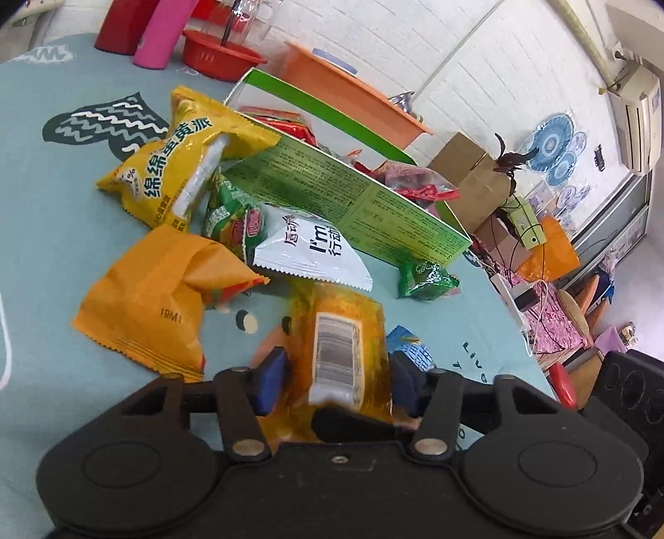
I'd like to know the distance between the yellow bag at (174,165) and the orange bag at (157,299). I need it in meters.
0.077 m.
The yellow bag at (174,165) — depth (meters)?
0.136 m.
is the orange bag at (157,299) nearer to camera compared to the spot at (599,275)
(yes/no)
Yes.
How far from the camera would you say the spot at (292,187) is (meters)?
0.225 m.
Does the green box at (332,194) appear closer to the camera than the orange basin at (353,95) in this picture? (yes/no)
Yes.
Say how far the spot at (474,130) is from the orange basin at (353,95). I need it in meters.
0.603 m.
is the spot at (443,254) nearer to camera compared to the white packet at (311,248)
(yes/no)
No.
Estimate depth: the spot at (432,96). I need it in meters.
0.708 m.
